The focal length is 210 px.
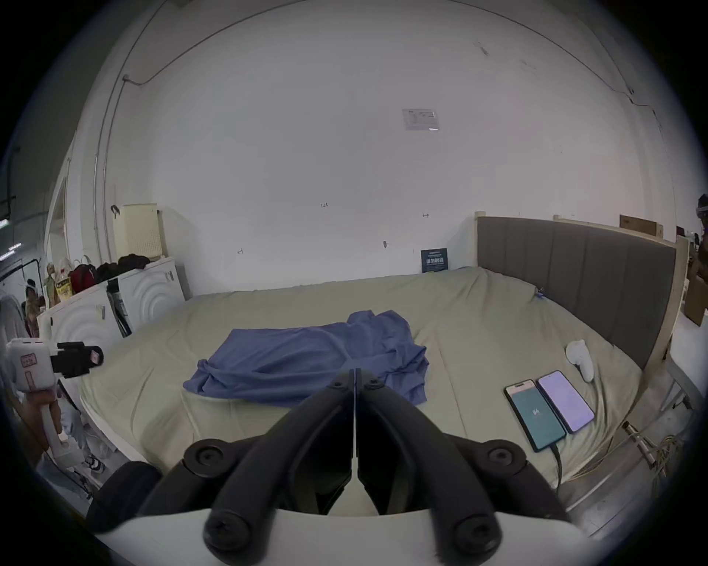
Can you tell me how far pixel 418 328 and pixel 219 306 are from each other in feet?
3.46

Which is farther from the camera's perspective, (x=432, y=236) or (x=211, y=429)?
(x=432, y=236)

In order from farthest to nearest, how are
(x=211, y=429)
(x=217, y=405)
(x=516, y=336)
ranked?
(x=516, y=336) → (x=217, y=405) → (x=211, y=429)

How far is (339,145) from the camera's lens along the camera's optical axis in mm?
1103

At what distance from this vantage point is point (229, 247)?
1.32 m

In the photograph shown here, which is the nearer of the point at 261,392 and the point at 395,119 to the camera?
the point at 261,392

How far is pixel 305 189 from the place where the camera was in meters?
1.19

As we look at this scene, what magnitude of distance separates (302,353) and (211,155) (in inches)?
61.61

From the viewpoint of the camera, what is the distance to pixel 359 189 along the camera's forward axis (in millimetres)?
1183

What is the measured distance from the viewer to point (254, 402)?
0.38 m

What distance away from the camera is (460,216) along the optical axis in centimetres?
118.8

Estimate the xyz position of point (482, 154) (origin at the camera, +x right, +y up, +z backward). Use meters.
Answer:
(0.849, 0.856, -1.046)

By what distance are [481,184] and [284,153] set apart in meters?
1.29

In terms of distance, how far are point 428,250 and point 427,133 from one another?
0.77 meters

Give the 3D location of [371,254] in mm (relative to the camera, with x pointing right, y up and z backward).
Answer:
(111, 180, -1293)

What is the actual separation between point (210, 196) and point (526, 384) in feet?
6.15

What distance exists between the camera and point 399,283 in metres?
1.06

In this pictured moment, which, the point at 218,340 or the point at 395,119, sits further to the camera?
the point at 395,119

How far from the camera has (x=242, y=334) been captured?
0.67 metres

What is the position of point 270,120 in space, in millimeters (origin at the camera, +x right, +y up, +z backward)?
(-556, 1089, -1048)

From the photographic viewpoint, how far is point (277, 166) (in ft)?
3.77

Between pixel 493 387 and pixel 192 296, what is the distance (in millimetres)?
2036

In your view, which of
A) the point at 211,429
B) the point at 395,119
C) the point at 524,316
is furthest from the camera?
the point at 395,119
